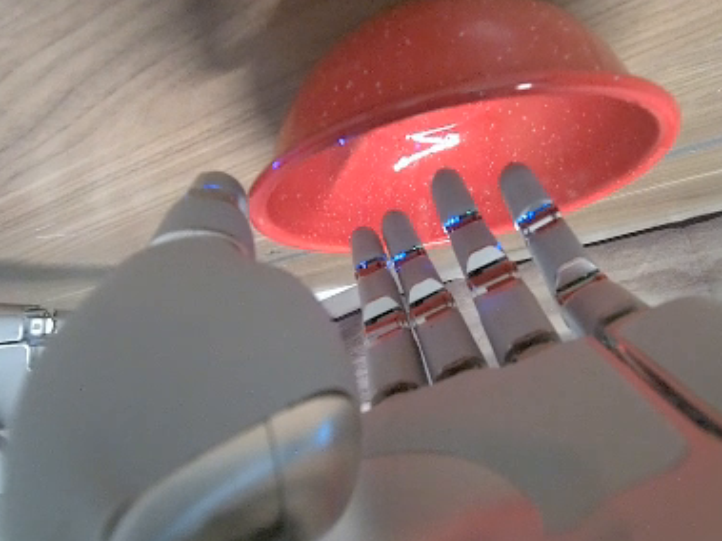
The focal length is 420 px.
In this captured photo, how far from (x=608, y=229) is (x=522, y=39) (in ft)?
1.680

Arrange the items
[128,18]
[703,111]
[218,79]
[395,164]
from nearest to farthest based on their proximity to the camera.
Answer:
1. [128,18]
2. [218,79]
3. [395,164]
4. [703,111]

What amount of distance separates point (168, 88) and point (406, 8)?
3.82 inches

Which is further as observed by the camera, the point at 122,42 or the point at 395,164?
the point at 395,164

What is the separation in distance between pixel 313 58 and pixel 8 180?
0.549ft

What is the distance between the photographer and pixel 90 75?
15.5cm

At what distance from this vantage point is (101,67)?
0.152m

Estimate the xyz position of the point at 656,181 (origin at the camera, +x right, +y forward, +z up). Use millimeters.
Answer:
(272, 374, 75)

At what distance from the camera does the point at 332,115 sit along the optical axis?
11.6 cm

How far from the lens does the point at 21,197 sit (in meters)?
0.236

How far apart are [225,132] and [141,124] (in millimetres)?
34

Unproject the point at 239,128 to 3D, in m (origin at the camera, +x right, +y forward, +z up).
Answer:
(-0.056, 0.198, 0.060)

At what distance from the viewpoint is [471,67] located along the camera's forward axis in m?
0.106

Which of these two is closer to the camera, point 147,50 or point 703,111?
point 147,50

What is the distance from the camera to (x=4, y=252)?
312mm

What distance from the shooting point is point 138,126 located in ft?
0.613

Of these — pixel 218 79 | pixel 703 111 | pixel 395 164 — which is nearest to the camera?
pixel 218 79

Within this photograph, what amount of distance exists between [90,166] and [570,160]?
0.753ft

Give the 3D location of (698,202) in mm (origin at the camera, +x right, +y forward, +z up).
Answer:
(392, 470, 73)

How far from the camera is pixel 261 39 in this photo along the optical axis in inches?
5.82

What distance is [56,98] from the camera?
16.4 centimetres

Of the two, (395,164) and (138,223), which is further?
(138,223)

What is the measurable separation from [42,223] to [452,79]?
0.909 ft
